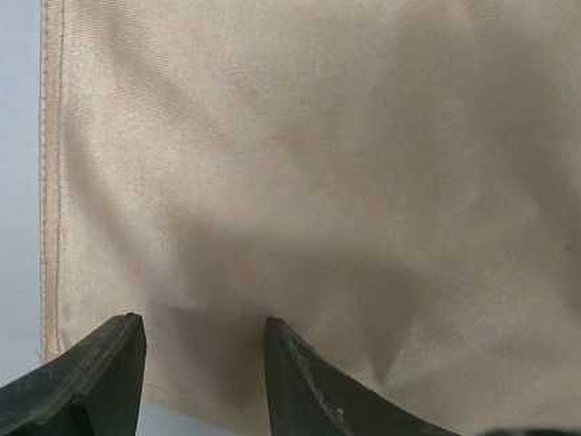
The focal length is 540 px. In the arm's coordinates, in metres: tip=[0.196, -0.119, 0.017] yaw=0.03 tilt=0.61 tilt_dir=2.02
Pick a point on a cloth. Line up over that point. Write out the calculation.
Cloth: pixel (368, 138)
Where the gripper would land: (209, 313)
Error right in the image ~ 0.041 m
Error up in the image ~ 0.052 m
Image right, in the arm's axes = (cos(yaw), sin(yaw)) = (cos(0.03), sin(0.03)) = (1.000, 0.030)
Image up, in the arm's axes = (-sin(yaw), cos(yaw)) = (-0.030, 1.000)
Move = error right * image right + error up * image up = 0.041 * (1.000, 0.030) + 0.052 * (-0.030, 1.000) = (0.039, 0.053) m
New position = tip + move = (0.196, -0.119) + (0.039, 0.053) = (0.235, -0.066) m
Length of the move = sqrt(0.039**2 + 0.053**2) = 0.066 m
Lined up before the move (within 0.02 m)? 0.066 >= 0.02, so no
